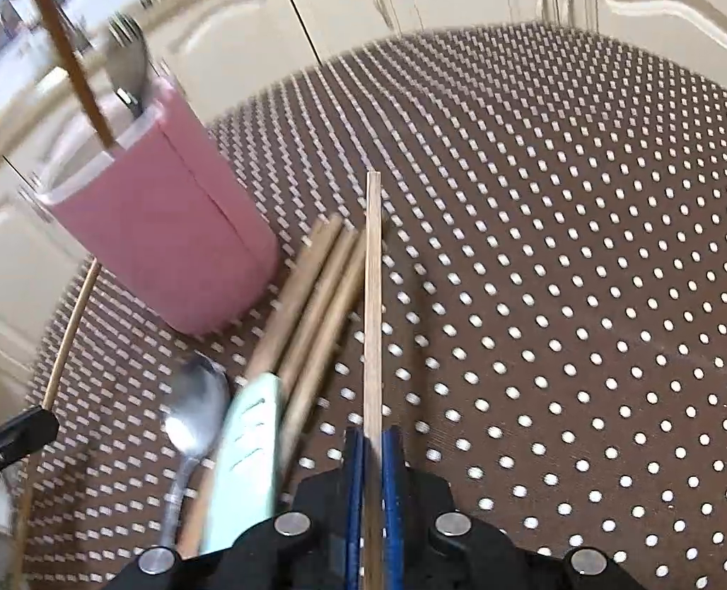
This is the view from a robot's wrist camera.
the table near <652, 319> z distance from camera: 0.149 metres.
closest to lens, the spot at pixel <558, 257> or the spot at pixel <517, 414>: The spot at pixel <517, 414>.
the loose chopsticks near <312, 312> z distance from camera: 0.196 metres.
nearer the camera, the spot at pixel <158, 117> or the spot at pixel <305, 553>: The spot at pixel <305, 553>.
range to the spot at pixel <148, 226>: 0.169 metres.
